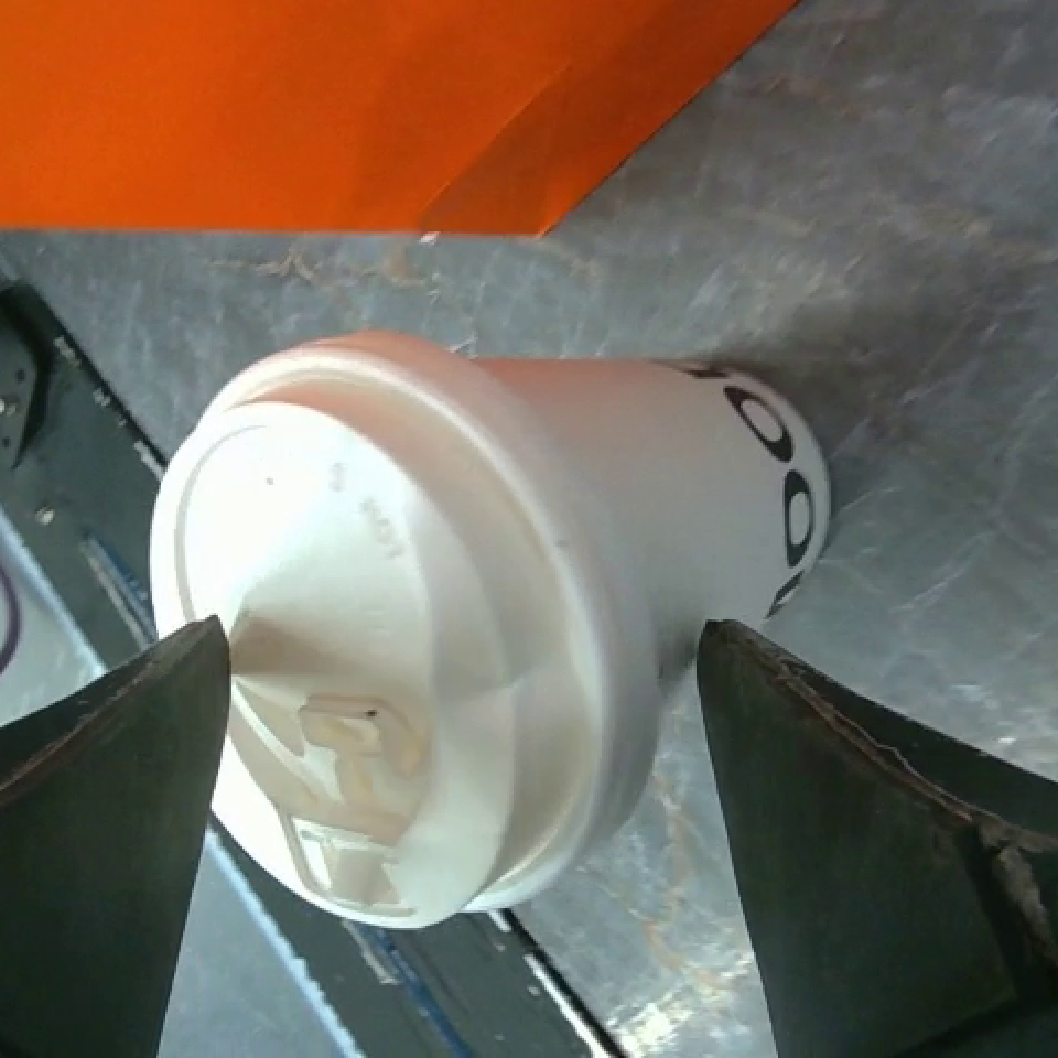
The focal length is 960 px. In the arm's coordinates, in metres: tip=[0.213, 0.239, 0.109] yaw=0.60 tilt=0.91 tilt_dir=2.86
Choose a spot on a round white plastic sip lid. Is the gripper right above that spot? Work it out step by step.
Round white plastic sip lid: at (391, 545)
Where the gripper would land: (463, 639)
Error right in the image ≈ 0.010 m, after correcting for the viewing angle (in raw pixels, the point is left of the landing spot)
Error up in the image ≈ 0.022 m
Image right, in the arm's axes = (cos(yaw), sin(yaw)) = (cos(0.60), sin(0.60)) = (0.825, 0.565)
Image up, in the arm's axes = (-sin(yaw), cos(yaw)) = (-0.565, 0.825)
Move = error right × image right + error up × image up = 0.010 × (0.825, 0.565) + 0.022 × (-0.565, 0.825) = (-0.004, 0.024) m
New position = tip + move = (0.213, 0.239) + (-0.004, 0.024) = (0.209, 0.263) m
Length of the move = √((-0.004)² + 0.024²) = 0.024 m
Lined up (within 0.02 m)? 0.024 ≥ 0.02, so no
